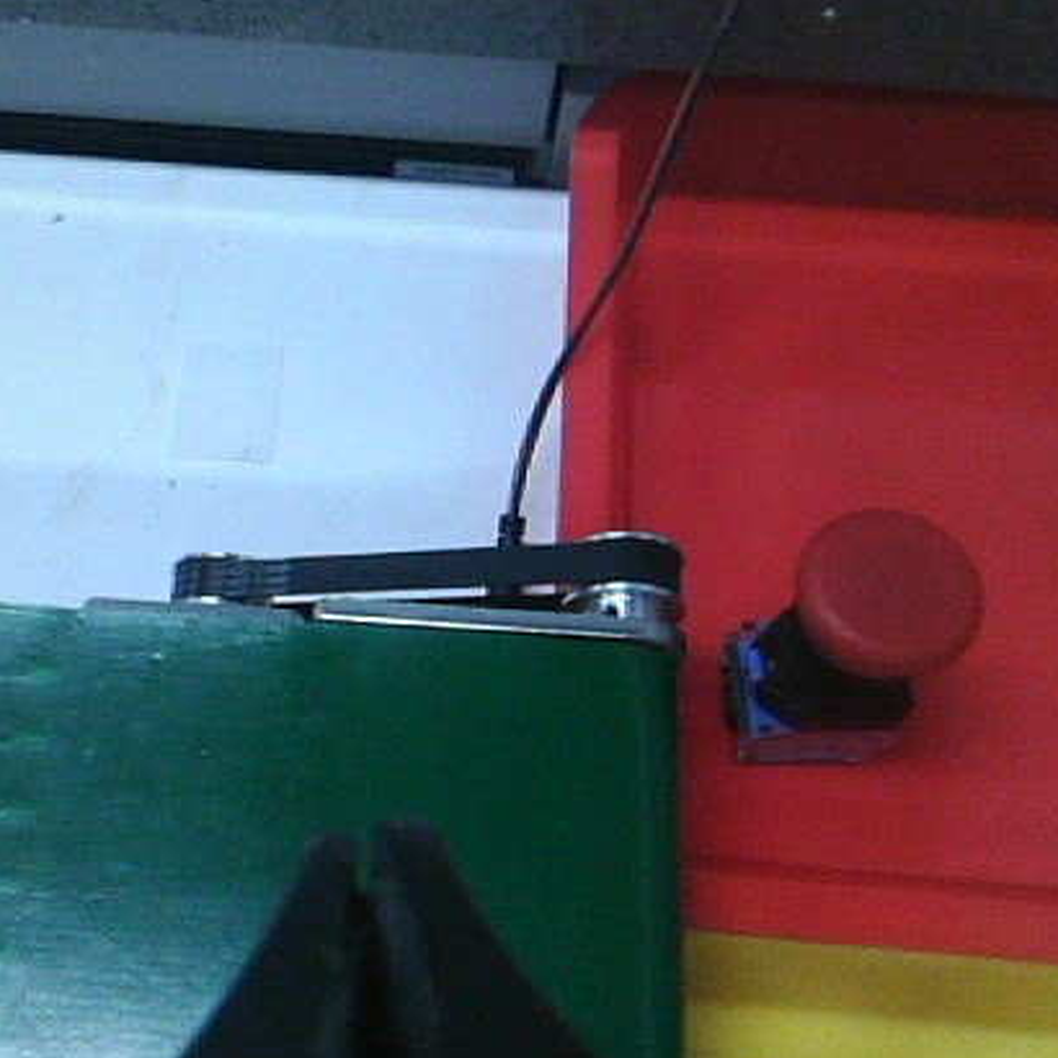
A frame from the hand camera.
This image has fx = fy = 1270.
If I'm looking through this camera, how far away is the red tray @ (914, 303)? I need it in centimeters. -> about 38.8 centimeters
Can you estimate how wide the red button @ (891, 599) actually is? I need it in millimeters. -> about 37 millimeters
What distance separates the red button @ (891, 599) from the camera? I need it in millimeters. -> about 262 millimeters
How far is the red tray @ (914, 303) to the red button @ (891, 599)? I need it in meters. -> about 0.165 meters
